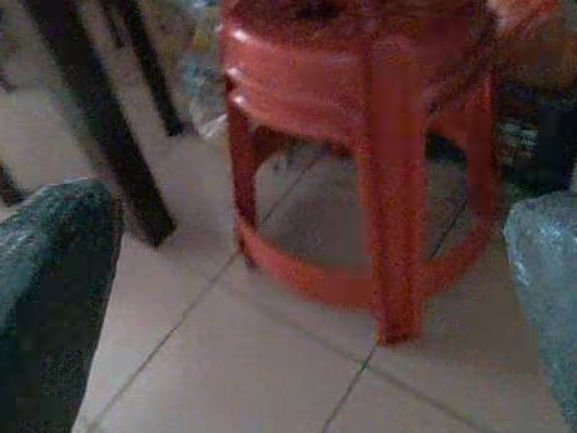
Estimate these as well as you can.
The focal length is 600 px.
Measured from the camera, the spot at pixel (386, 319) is 81.5 centimeters away.
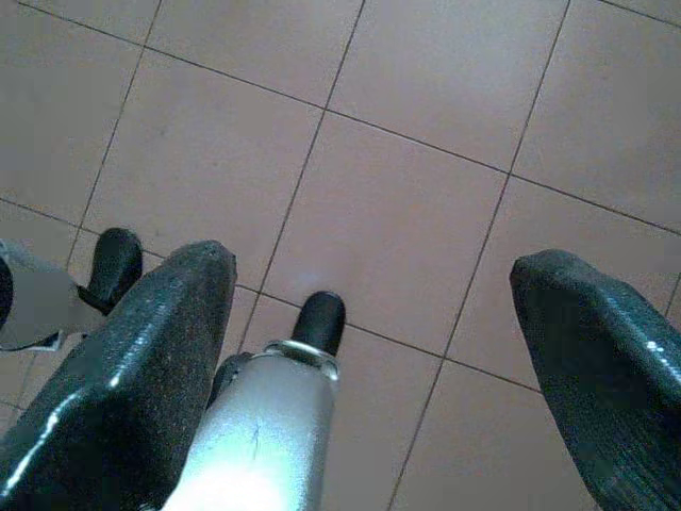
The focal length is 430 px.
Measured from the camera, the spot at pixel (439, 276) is 64.2 centimeters away.
